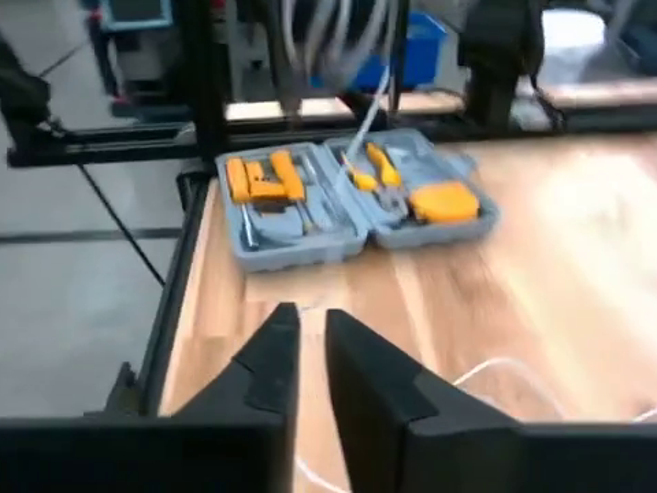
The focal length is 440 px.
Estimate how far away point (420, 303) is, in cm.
35.6
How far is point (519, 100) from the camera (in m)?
0.542
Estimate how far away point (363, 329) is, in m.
0.091
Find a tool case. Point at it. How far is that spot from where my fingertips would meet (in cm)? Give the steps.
Where the fingertips would meet: pixel (314, 324), depth ≈ 10.9 cm
Tool case: pixel (316, 232), depth ≈ 40.8 cm
Forward = object depth − fingertip depth = 40.8 − 10.9 = 29.9 cm
Right of the fingertips ≈ 3.1 cm
Down from the fingertips ≈ -3.4 cm
Total distance = √(forward² + right² + down²) = √(29.9² + 3.1² + (-3.4)²) = 30.3 cm
